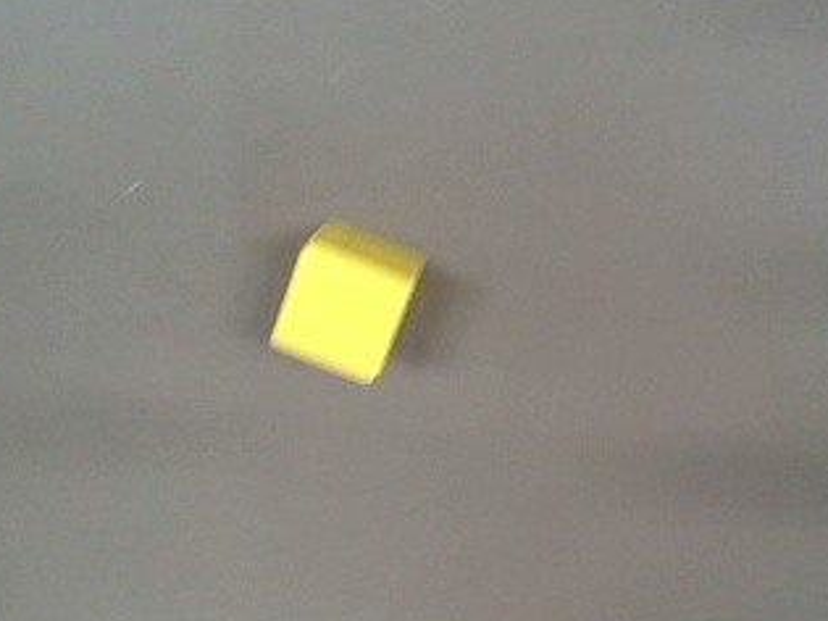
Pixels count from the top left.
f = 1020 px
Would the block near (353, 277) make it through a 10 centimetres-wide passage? yes
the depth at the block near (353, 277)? 44.2 centimetres
